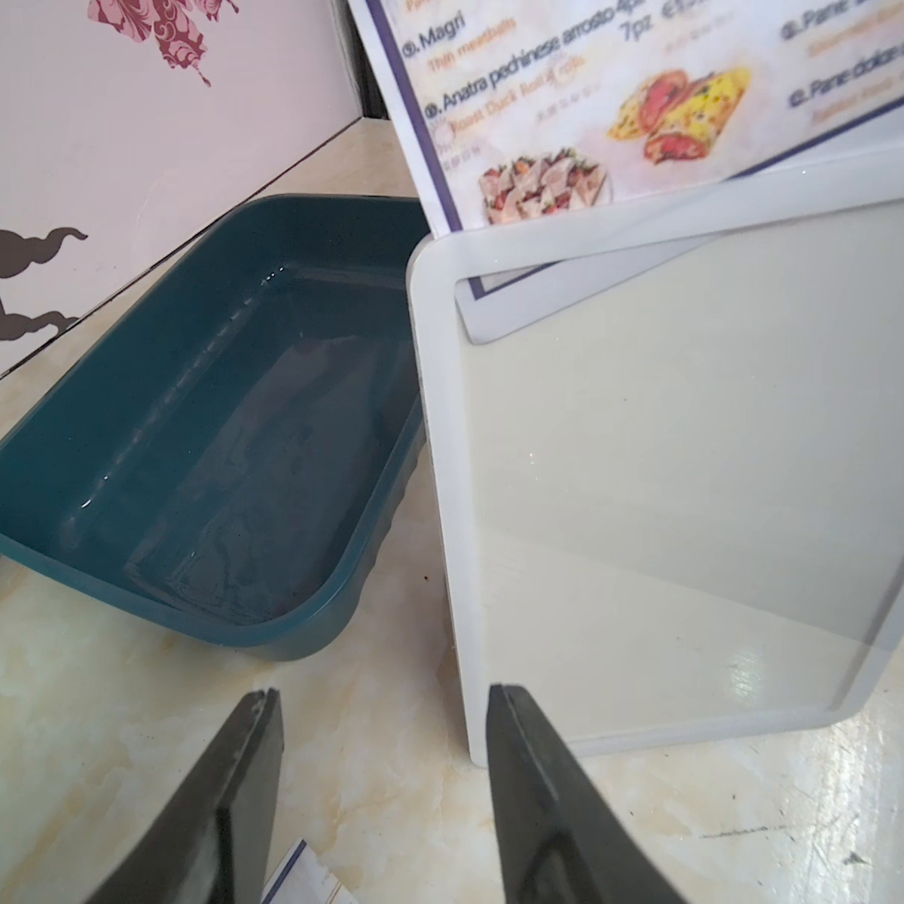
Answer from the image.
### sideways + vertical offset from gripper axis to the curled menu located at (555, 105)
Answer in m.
0.037 metres to the right, 0.098 metres up

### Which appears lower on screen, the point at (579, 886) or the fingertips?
The point at (579, 886)

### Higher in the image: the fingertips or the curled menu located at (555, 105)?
The curled menu located at (555, 105)

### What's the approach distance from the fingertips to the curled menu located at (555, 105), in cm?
6.2 centimetres

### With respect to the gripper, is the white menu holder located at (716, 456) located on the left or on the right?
Right

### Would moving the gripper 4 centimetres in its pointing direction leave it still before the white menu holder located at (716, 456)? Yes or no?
Yes

